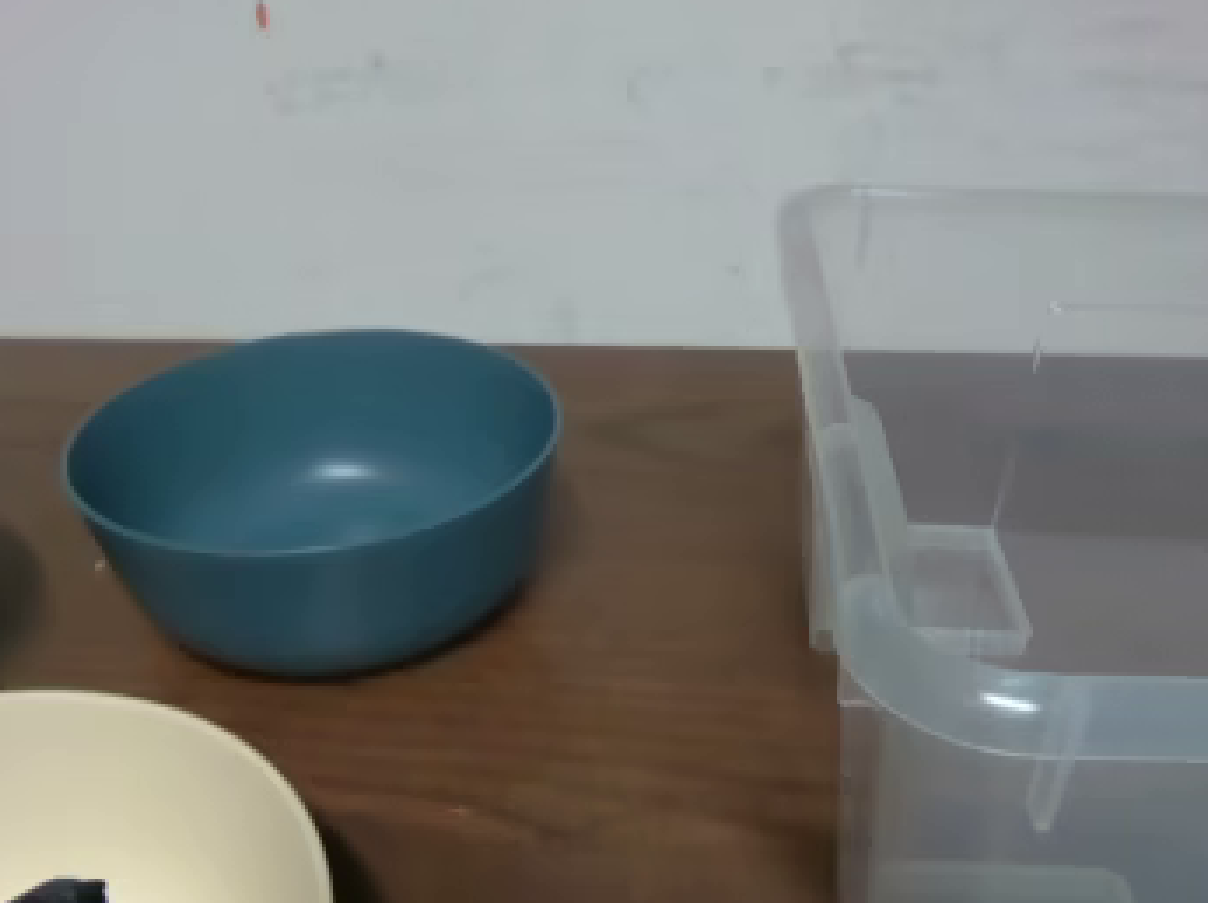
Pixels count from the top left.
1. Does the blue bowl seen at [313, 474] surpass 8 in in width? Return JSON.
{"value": false}
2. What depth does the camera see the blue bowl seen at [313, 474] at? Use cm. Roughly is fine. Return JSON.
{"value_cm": 47}
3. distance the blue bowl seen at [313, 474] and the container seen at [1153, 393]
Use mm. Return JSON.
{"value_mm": 326}
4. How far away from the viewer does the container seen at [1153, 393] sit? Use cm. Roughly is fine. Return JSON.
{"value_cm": 41}
